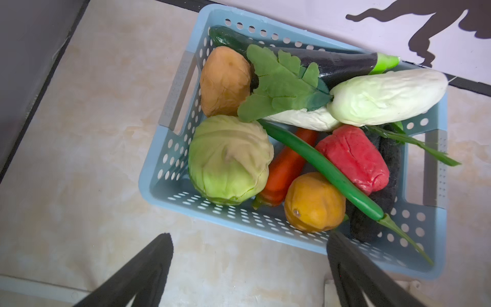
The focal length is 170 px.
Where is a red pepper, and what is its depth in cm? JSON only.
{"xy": [350, 157], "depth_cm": 18.5}
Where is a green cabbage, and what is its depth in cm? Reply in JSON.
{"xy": [228, 160], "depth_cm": 15.6}
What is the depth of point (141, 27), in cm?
27.3
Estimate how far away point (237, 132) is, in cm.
16.6
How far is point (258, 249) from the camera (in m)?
0.228
